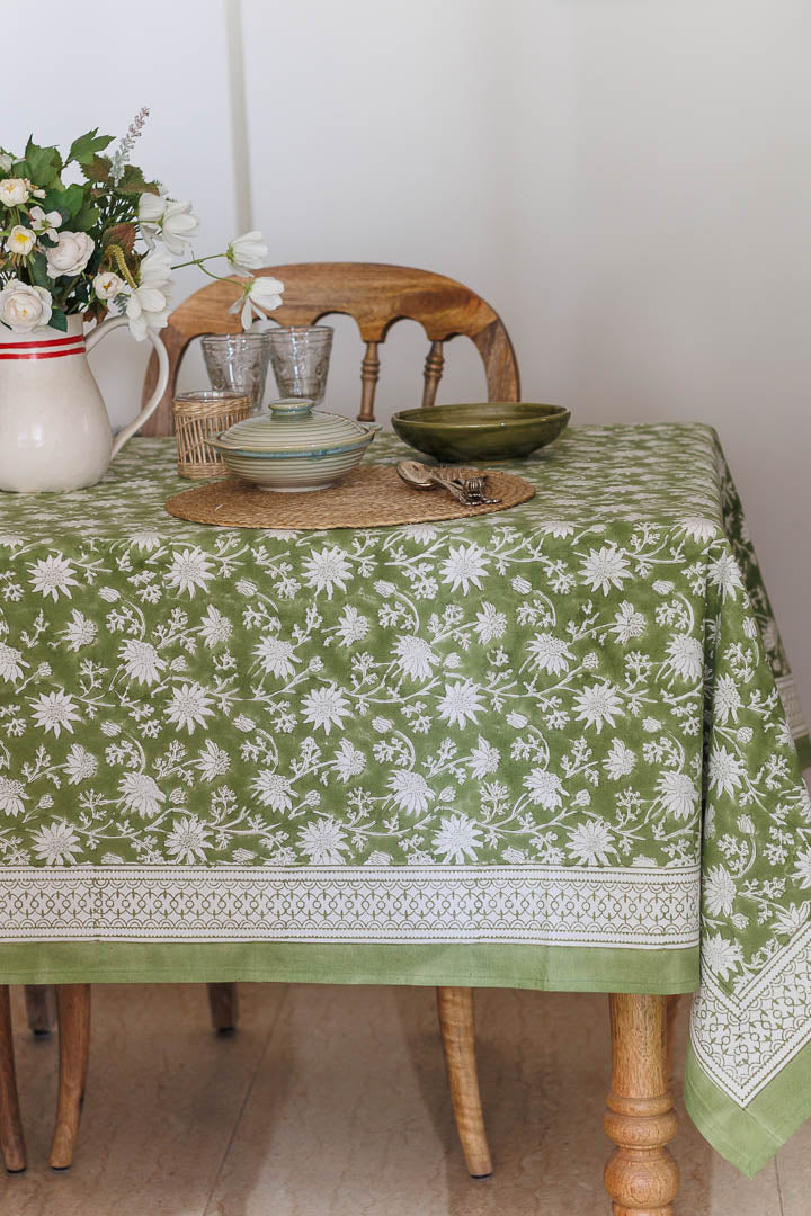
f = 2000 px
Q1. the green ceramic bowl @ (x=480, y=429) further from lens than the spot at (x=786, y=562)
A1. no

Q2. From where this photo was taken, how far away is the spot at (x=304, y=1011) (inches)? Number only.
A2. 103.2

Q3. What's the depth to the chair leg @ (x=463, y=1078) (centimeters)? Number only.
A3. 216.6

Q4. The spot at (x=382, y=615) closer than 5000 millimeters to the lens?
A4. yes

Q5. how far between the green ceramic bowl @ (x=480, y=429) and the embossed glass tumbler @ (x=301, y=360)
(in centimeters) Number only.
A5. 25.3

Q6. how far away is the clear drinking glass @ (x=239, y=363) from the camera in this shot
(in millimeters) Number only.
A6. 2224

